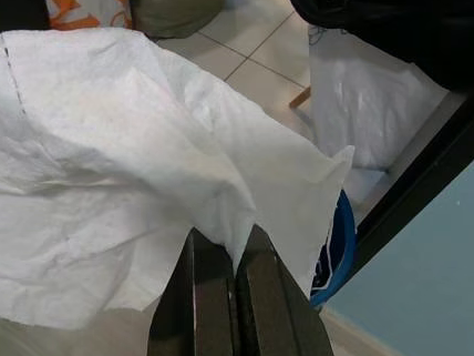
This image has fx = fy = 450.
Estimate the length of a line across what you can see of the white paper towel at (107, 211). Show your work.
Real size: about 8.6 cm
Edges: (84, 324), (145, 37)
Size in the image = sqrt((145 - 84)^2 + (324 - 37)^2) = 293 px
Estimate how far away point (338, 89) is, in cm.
77.9
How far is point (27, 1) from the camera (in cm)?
95.3
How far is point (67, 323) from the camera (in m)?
0.135
